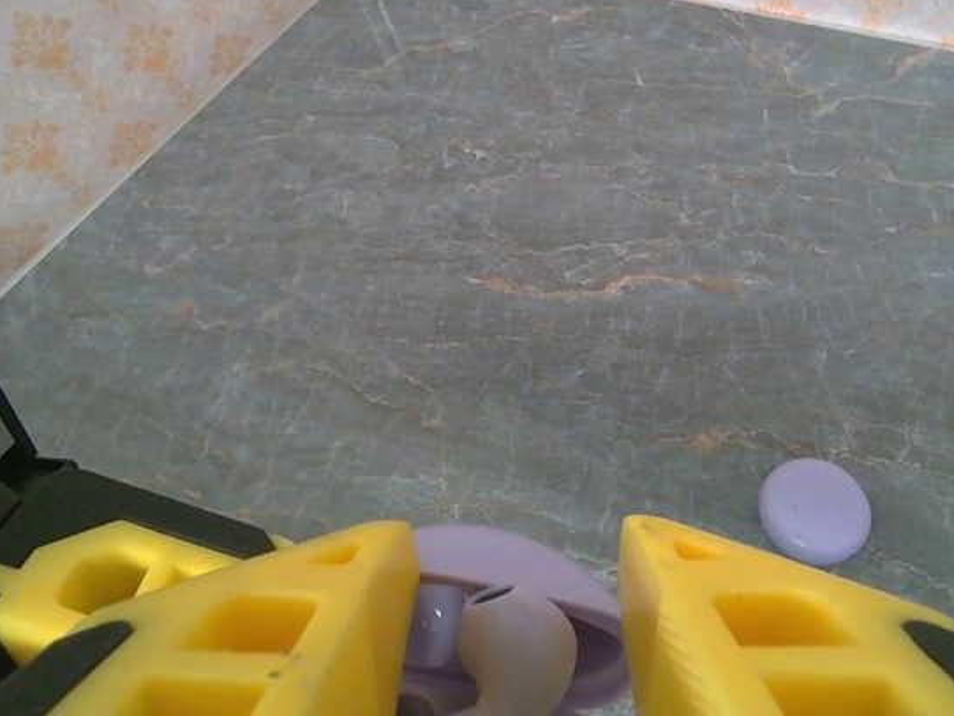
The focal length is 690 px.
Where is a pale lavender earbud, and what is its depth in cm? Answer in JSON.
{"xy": [515, 646], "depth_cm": 9.0}
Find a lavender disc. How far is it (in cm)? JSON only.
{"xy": [815, 508], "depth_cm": 32.0}
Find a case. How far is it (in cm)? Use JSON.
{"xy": [501, 554], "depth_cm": 9.9}
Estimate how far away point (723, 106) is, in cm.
50.2
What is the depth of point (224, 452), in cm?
43.2
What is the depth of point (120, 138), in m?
0.681
